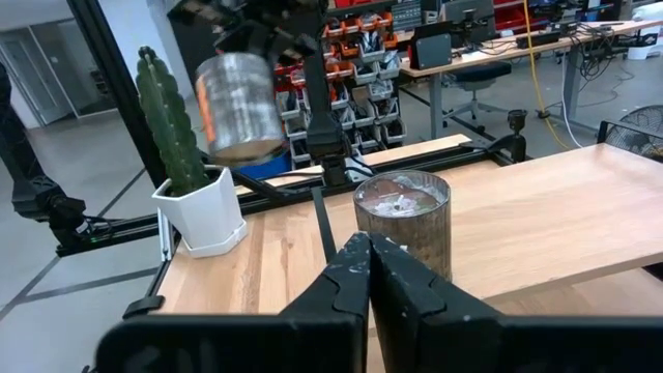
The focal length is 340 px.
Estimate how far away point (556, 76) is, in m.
3.721
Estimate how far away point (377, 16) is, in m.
2.162
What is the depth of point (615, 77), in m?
3.676
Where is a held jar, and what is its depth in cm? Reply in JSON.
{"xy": [240, 106], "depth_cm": 29.7}
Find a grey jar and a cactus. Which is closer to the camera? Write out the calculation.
Grey jar: at (402, 224), depth ≈ 23.8 cm
Cactus: at (170, 118), depth ≈ 55.7 cm
Depths: 23.8 < 55.7
Closer to the camera: grey jar
